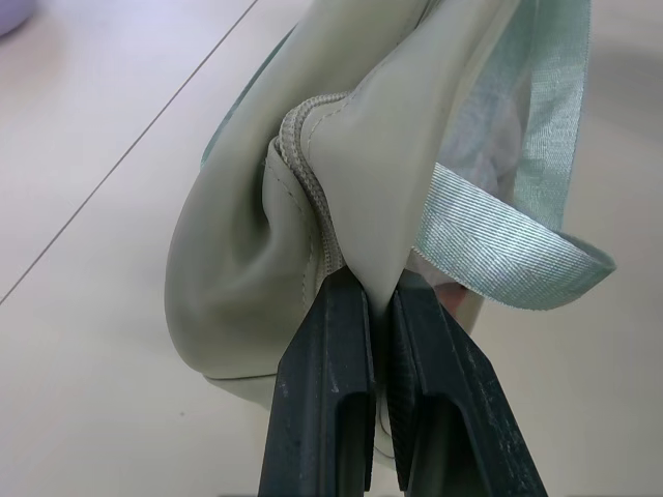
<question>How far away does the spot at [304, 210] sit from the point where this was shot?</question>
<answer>9.1 centimetres</answer>
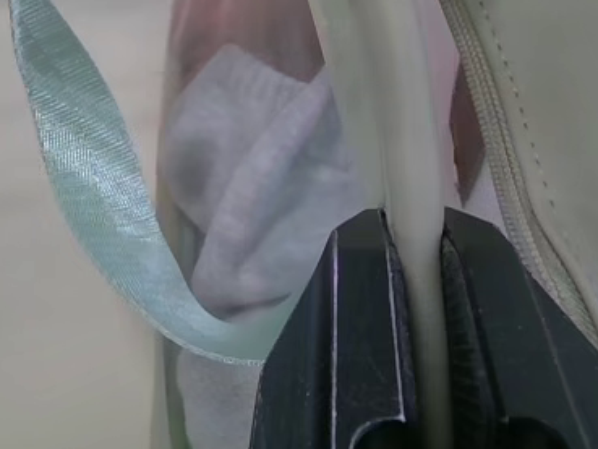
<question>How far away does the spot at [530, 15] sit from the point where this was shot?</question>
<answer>10.4 centimetres</answer>
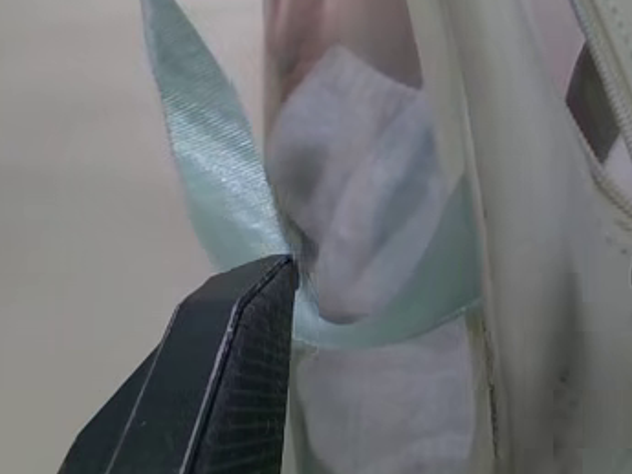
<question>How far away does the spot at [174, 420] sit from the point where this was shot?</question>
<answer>6.5 centimetres</answer>
